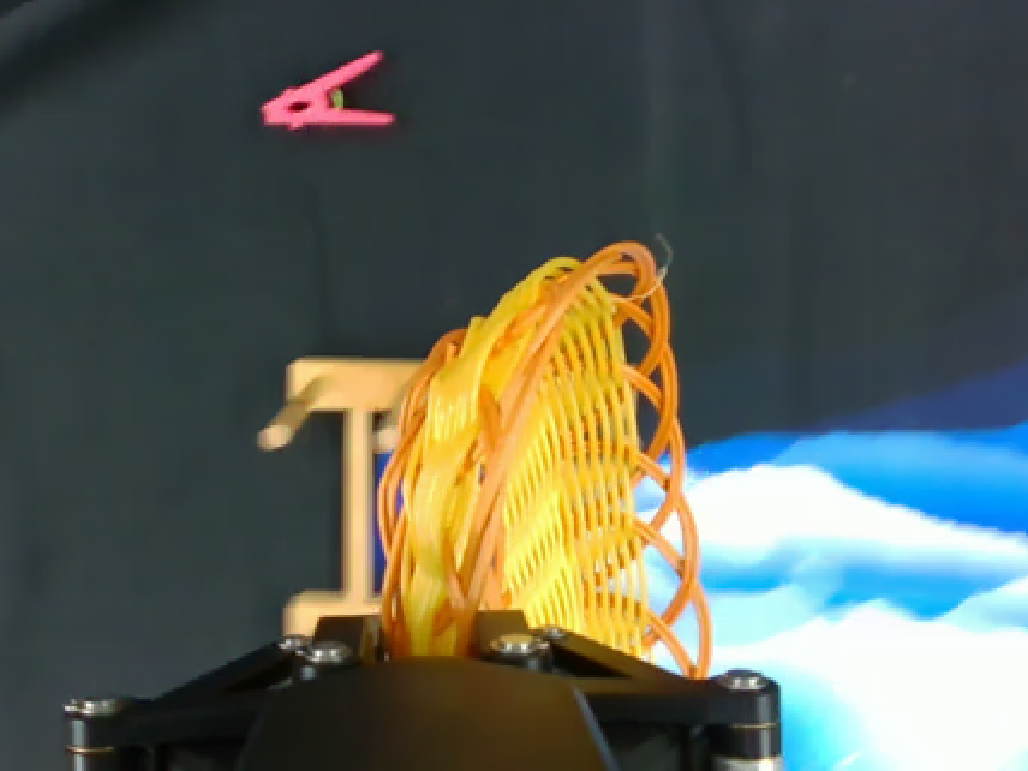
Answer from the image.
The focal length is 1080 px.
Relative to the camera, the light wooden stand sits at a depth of 496 millimeters.
